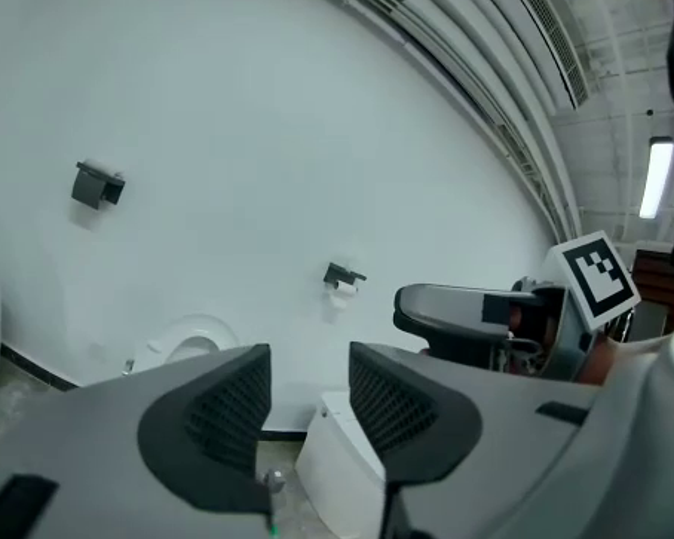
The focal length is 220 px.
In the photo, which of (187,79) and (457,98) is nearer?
(187,79)

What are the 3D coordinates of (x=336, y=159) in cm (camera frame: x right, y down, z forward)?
(0.6, -51.3, 97.0)

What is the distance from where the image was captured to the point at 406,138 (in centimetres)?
113.7

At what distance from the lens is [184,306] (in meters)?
0.810

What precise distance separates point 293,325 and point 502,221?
196.8cm

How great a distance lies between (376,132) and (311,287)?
0.864 m

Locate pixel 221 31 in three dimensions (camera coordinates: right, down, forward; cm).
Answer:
(-48.6, -104.9, 57.3)

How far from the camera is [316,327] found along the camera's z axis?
3.647 ft

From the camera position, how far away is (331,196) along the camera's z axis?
3.286ft

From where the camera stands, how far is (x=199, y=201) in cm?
74.7

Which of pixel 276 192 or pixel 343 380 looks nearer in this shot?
pixel 276 192

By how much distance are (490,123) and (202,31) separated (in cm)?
209.2

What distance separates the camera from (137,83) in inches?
19.31

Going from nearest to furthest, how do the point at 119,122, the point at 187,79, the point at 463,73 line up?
the point at 119,122, the point at 187,79, the point at 463,73

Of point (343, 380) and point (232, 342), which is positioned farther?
point (343, 380)

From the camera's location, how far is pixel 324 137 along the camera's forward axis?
0.919 metres

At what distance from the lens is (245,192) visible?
2.694 ft

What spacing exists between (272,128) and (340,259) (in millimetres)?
682

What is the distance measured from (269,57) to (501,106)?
1.620 m

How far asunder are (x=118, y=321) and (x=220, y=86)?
3.593 feet

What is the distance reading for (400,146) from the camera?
1125 mm

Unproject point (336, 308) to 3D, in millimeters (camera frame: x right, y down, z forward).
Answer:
(-2, 195, 1139)

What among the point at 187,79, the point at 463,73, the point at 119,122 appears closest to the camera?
the point at 119,122
